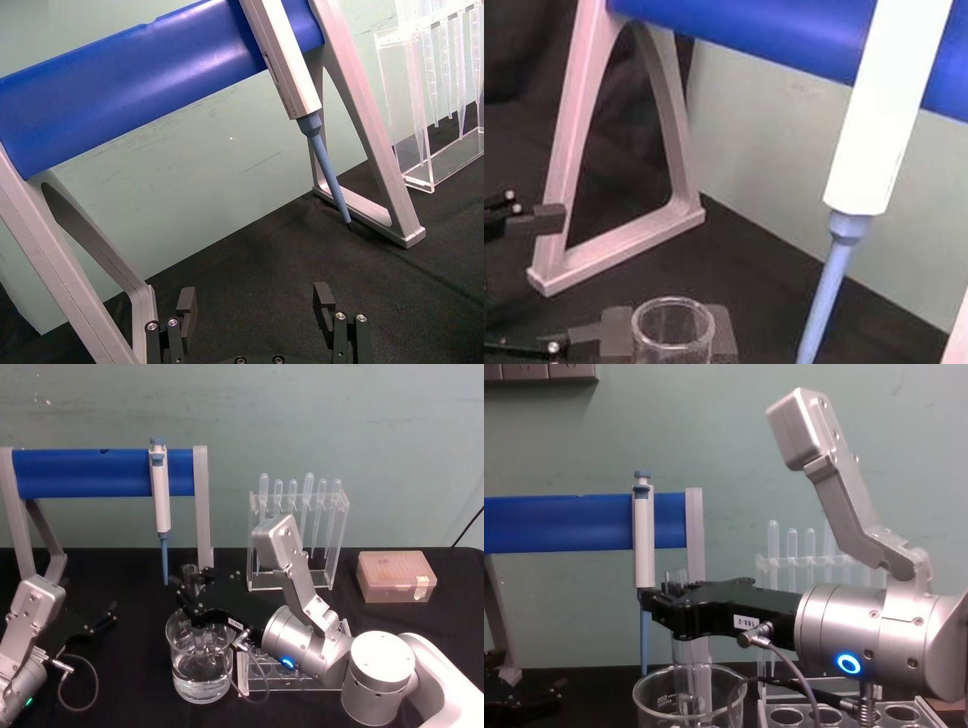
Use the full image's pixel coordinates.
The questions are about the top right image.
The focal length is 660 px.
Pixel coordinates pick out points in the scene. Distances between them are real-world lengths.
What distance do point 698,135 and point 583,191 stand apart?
0.493 metres

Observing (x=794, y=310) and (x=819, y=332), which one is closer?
(x=819, y=332)

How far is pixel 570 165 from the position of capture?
46.0 centimetres

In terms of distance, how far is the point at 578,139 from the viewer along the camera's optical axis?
455mm

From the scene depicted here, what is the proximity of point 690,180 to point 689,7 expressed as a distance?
225 mm

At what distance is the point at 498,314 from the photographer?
1.555 ft

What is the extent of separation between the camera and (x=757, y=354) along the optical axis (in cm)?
47.0

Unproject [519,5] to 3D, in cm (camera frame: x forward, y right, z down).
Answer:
(73.8, -24.1, -20.7)

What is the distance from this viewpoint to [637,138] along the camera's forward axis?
3.220 feet

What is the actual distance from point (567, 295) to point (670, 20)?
0.761 ft

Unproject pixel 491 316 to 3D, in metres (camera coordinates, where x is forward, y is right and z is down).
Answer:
(0.472, -0.171, 0.099)

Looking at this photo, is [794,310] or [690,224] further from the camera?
[690,224]

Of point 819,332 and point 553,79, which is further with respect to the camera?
point 553,79

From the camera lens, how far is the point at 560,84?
83.2 centimetres

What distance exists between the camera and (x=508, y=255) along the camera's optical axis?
52.9 cm

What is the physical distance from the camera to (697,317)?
5.75 inches

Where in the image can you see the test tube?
(670, 347)

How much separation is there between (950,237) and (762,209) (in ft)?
0.994
